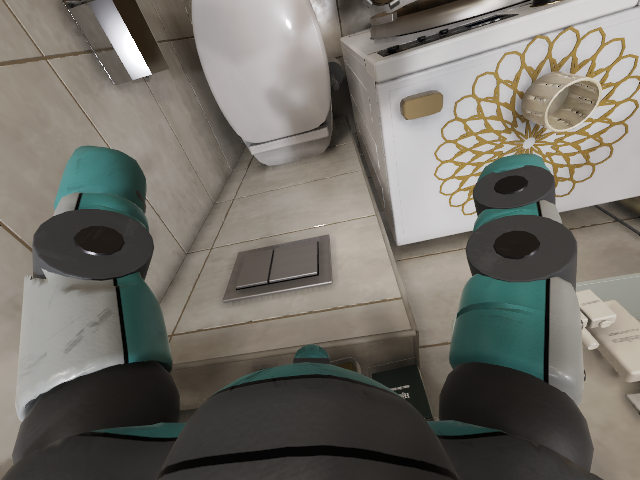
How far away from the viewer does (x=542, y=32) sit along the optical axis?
45.2 centimetres

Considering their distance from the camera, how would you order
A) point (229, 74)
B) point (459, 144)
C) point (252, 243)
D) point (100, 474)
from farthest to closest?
point (229, 74) > point (252, 243) > point (459, 144) > point (100, 474)

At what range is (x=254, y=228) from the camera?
73.9cm

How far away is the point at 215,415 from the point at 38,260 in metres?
0.057

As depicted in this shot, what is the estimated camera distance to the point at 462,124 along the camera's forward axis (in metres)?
0.540

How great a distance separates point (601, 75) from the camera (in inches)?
19.33

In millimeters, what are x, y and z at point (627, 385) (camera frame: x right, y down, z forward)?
(475, 225, 430)

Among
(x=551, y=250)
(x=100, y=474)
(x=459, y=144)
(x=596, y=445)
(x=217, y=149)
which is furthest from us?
(x=217, y=149)

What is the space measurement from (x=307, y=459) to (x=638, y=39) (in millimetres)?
768

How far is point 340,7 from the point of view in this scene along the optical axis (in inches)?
42.56

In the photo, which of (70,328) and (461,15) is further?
(461,15)

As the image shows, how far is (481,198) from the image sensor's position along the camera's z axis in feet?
0.288

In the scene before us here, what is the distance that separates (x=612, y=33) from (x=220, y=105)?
35.59 inches

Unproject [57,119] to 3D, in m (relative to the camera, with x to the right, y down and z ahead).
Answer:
(-0.431, -0.198, 0.457)

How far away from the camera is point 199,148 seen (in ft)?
2.945

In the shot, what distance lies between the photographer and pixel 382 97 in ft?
1.667

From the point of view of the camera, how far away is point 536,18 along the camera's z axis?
0.441 meters

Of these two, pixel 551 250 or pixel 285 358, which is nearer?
pixel 551 250

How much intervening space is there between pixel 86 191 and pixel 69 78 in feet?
2.049

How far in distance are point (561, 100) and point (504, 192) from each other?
62.0 centimetres

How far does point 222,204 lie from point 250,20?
51.5cm

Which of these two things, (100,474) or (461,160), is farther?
(461,160)

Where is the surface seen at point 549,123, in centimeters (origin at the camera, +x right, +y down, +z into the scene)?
(41.5, -21.1, 50.3)
